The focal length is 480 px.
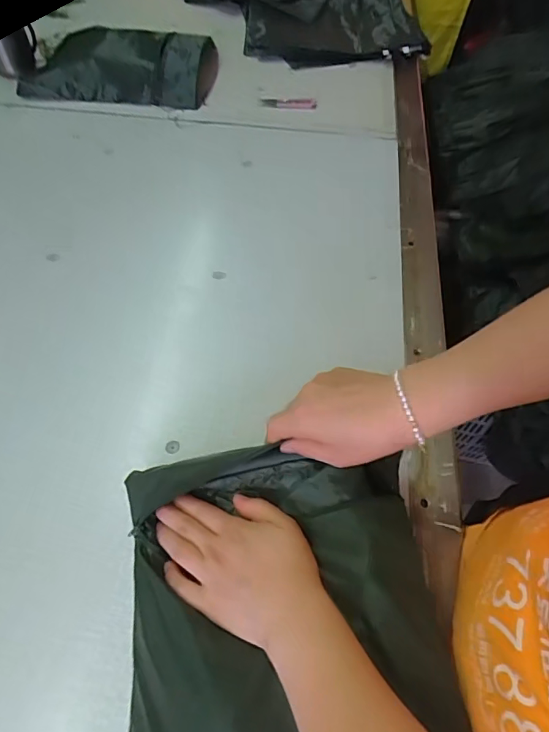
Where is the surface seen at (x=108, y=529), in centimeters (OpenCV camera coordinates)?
(-15.3, 15.0, 44.1)

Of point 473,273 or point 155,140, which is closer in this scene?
point 155,140

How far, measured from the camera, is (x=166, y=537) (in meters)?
0.39

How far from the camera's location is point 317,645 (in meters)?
0.28

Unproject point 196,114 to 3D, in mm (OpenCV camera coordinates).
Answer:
(-135, -438, 837)

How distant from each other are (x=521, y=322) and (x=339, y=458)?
0.16 meters

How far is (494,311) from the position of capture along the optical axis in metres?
1.27

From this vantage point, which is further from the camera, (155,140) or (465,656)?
(155,140)

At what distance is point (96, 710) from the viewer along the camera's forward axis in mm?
364

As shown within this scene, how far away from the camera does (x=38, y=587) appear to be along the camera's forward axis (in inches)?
16.57

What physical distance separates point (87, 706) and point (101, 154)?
29.35 inches

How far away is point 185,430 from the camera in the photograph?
49.9cm

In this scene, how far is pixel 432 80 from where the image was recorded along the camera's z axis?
4.471ft

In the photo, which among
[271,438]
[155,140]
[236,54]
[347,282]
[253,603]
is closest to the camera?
[253,603]

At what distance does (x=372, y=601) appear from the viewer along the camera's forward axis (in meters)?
0.34

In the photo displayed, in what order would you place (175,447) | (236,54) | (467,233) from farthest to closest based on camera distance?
(467,233), (236,54), (175,447)

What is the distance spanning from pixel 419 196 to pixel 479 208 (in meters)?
0.67

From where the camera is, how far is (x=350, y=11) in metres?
1.04

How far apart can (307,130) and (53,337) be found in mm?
542

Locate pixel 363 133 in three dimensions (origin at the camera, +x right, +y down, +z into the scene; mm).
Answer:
(147, -383, 791)

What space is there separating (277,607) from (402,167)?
0.68 metres

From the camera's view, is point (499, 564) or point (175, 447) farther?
point (175, 447)

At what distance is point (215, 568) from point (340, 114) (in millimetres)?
785
